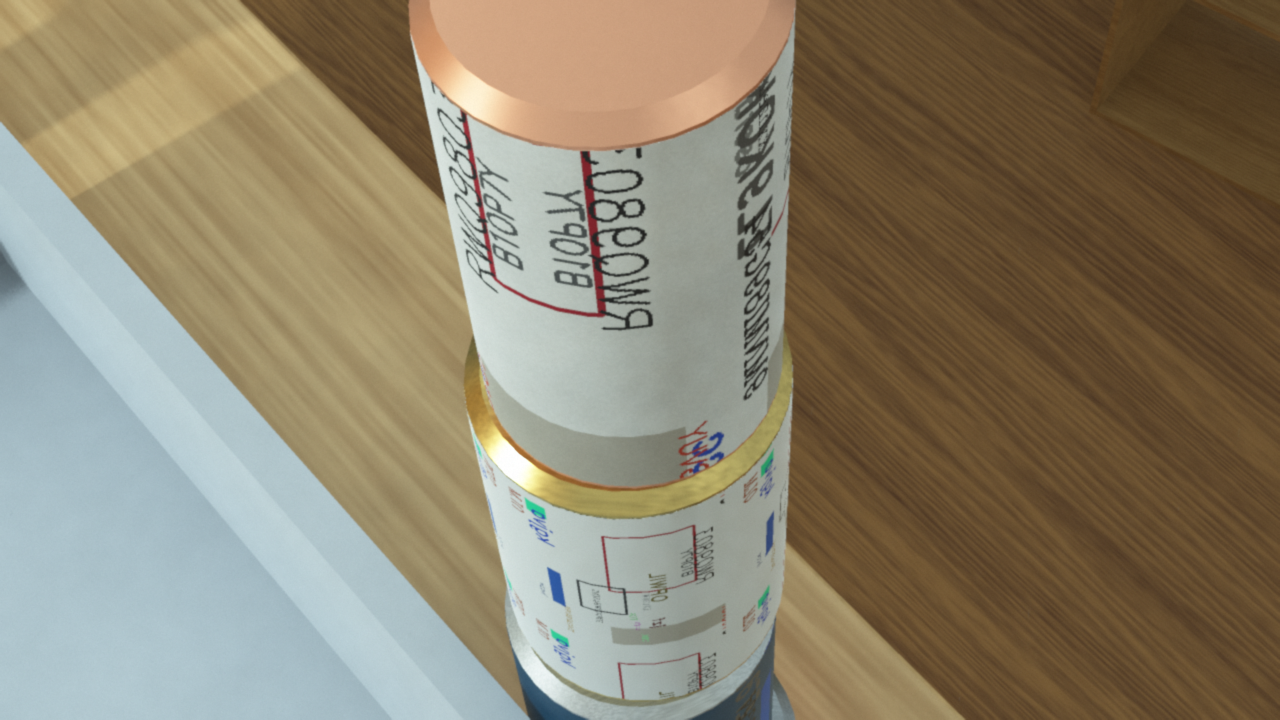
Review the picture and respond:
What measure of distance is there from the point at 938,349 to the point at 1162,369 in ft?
0.671

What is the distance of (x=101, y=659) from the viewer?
0.667m

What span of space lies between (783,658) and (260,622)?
0.605 ft

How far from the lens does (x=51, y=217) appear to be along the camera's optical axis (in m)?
0.625

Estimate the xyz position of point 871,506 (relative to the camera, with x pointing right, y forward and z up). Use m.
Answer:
(0.205, 1.688, -0.130)

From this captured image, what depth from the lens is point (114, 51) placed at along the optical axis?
825mm

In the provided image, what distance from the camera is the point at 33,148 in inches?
31.41

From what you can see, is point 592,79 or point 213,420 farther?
point 213,420

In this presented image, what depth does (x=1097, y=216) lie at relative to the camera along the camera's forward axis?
6.063ft

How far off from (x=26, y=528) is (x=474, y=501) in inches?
6.46

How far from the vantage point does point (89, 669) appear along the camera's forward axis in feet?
2.182

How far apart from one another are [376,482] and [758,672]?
0.234 meters

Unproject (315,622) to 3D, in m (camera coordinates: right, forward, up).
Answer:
(-0.112, 0.660, -0.091)

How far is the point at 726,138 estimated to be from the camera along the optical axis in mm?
316

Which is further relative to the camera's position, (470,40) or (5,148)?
(5,148)

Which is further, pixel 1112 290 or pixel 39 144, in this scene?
pixel 1112 290

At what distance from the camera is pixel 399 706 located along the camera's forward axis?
0.615m
